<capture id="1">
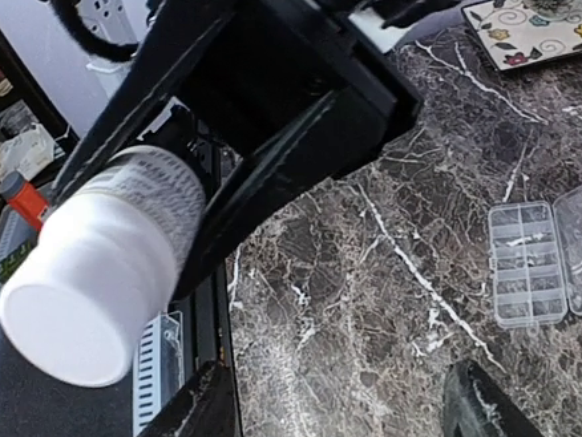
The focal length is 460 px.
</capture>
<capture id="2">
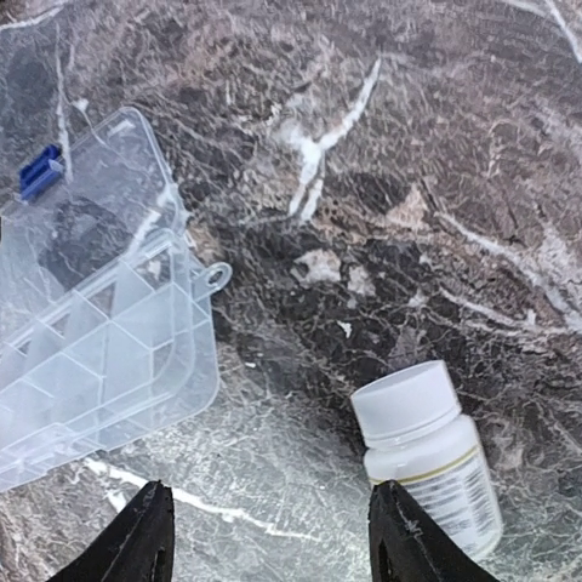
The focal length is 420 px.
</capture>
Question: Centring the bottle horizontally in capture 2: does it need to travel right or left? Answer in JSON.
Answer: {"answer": "left"}

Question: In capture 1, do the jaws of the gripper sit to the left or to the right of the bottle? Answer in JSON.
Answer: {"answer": "right"}

